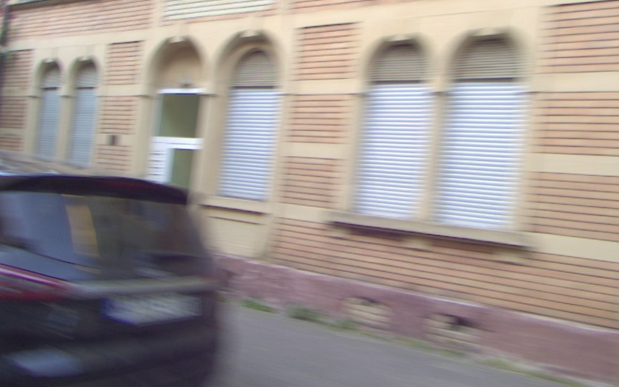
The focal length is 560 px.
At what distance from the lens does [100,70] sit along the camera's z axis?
1014 centimetres

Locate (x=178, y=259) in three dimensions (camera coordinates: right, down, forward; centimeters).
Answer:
(-75, 36, 326)

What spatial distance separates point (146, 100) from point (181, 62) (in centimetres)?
84

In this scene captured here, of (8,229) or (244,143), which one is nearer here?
(8,229)

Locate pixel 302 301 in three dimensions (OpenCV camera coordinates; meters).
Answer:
(-0.09, 1.35, 7.21)

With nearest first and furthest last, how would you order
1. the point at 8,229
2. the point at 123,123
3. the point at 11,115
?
the point at 8,229, the point at 123,123, the point at 11,115

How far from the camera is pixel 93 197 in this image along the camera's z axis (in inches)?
120

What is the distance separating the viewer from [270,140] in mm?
8176

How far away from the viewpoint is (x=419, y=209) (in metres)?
6.48

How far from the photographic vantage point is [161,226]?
11.7 feet

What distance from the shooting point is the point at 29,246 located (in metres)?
2.73

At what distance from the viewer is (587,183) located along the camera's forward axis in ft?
18.0

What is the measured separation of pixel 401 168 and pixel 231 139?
296 cm

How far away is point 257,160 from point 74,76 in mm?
4613

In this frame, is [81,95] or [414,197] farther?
[81,95]

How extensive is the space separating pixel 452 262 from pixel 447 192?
81cm

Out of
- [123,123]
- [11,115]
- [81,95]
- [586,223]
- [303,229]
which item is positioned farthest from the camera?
[11,115]

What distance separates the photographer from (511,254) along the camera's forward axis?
5801 millimetres

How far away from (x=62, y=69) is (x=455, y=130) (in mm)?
7733

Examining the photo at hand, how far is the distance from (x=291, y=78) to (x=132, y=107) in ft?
10.8

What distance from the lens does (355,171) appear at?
710cm

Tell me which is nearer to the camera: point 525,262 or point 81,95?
point 525,262

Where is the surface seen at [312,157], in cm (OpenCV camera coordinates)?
(5, -45, 742)
